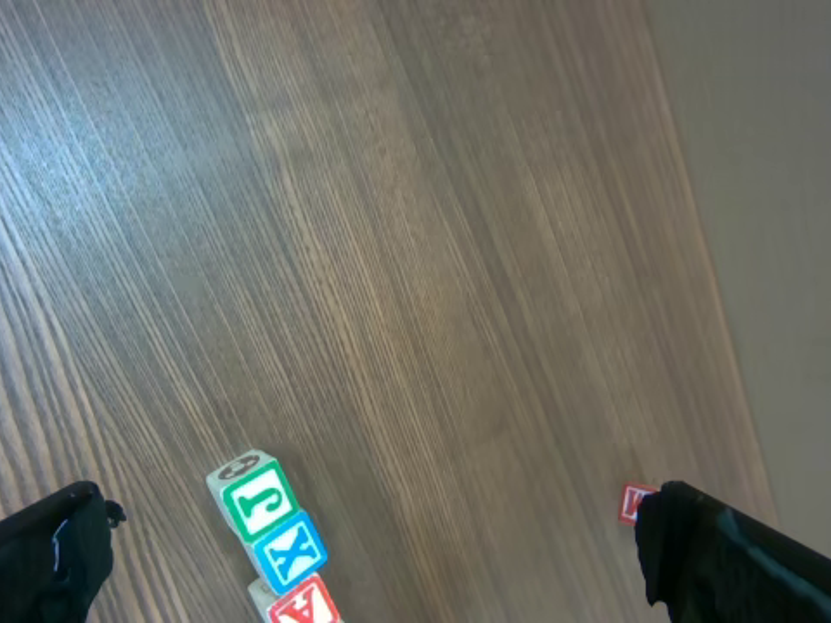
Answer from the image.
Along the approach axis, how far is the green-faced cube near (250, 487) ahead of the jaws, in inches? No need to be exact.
The green-faced cube near (250, 487): 5 inches.
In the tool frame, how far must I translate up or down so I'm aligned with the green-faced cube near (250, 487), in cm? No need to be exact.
Move 11 centimeters down.
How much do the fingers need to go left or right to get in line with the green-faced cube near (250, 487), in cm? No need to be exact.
That's 6 centimeters left.
